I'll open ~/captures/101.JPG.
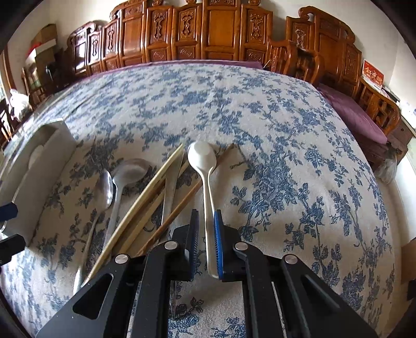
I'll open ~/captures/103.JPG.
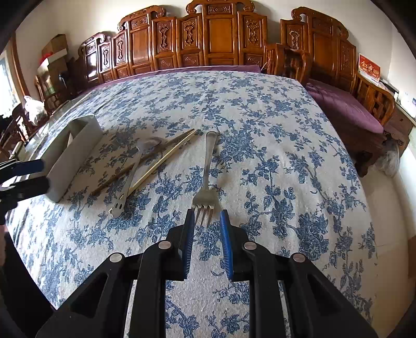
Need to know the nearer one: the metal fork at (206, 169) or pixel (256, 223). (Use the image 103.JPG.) pixel (256, 223)
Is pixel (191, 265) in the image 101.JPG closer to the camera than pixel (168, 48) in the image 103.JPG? yes
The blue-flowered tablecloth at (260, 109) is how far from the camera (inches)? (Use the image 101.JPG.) 10.0
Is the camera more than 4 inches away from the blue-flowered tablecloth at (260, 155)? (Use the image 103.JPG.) yes
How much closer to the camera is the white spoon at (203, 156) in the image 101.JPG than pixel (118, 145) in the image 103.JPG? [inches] 4.4
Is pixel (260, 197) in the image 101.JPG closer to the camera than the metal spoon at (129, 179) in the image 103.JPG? yes
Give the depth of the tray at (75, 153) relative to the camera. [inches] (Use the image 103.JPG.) 9.1
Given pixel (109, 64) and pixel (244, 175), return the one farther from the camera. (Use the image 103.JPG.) pixel (109, 64)
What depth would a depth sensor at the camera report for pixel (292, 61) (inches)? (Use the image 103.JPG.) 23.4
